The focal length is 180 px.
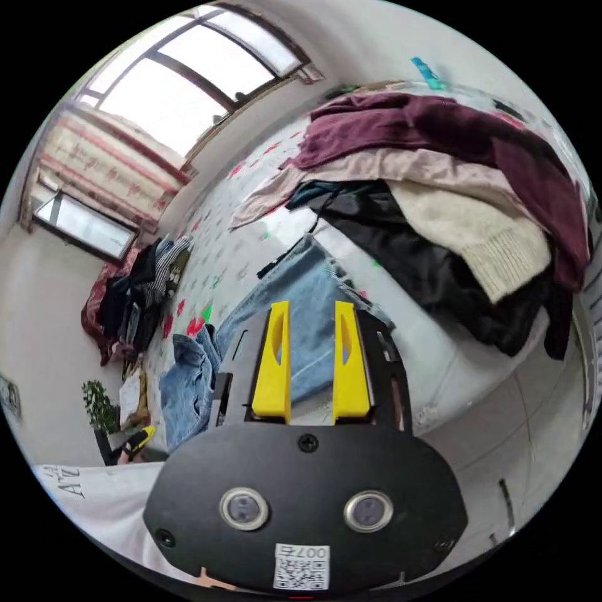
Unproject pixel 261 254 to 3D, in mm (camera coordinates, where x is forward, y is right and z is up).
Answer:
(384, -91, 118)

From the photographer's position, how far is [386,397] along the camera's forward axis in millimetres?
61

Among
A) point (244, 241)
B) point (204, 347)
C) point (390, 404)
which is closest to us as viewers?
point (390, 404)

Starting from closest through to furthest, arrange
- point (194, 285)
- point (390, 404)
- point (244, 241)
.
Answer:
1. point (390, 404)
2. point (244, 241)
3. point (194, 285)

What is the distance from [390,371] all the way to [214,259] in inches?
23.99

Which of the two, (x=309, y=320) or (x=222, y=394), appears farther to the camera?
(x=309, y=320)

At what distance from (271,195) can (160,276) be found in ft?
1.948

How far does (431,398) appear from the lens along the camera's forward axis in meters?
0.141

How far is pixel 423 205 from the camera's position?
0.175 metres

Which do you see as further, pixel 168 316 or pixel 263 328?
pixel 168 316

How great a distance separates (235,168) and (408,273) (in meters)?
1.422

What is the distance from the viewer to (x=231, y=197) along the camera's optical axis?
0.724 metres

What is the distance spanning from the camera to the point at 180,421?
34.1 cm

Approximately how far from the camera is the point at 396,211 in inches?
8.23

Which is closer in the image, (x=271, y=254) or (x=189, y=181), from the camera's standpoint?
(x=271, y=254)

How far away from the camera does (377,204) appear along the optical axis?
0.221 m

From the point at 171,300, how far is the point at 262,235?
632 mm

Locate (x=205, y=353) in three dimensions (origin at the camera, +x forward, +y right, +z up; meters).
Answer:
(0.332, -0.202, -0.098)

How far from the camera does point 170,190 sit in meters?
1.044

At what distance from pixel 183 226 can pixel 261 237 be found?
1.365m

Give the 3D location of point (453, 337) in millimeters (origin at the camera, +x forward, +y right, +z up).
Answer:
(146, 162, -33)

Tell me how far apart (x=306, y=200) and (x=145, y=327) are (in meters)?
1.016

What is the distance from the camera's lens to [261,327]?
9.7 centimetres
